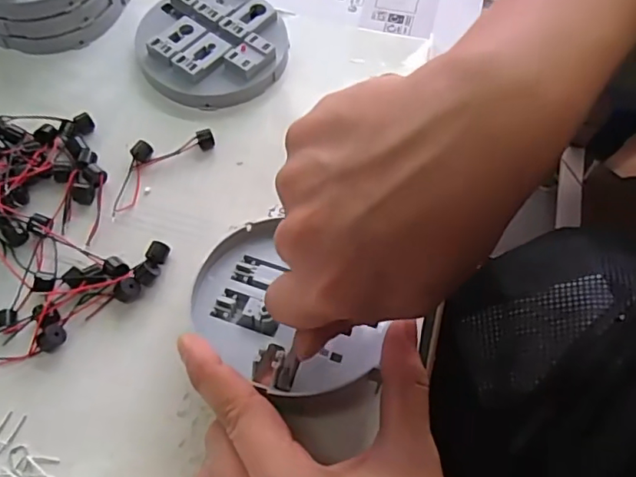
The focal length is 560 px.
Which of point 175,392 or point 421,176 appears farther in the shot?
point 175,392

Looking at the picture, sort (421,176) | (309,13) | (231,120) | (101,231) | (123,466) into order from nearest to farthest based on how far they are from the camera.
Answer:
(421,176)
(123,466)
(101,231)
(231,120)
(309,13)

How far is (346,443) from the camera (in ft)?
0.914

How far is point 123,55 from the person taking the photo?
15.19 inches

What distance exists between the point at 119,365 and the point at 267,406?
0.101 meters

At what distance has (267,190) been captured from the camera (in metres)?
0.340

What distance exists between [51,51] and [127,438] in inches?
10.77

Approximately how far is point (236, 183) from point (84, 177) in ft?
0.302

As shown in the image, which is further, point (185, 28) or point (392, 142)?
point (185, 28)

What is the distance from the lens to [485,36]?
7.99 inches

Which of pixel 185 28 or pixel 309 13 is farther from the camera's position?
pixel 309 13

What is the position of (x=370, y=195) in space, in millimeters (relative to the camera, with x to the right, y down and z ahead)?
(19, -15, 199)

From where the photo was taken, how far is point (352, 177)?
20.3 cm

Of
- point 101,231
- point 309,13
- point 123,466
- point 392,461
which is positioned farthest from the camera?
point 309,13

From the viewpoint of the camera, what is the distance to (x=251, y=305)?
27.9cm

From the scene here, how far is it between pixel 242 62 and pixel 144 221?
123 millimetres

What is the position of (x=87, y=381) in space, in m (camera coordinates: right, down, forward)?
(-0.119, 0.073, 0.287)

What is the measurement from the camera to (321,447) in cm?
27.6

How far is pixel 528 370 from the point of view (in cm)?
39.6

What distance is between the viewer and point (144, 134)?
14.09 inches

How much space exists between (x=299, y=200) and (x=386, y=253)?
3.9 centimetres

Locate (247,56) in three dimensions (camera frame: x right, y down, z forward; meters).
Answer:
(-0.047, -0.121, 0.366)
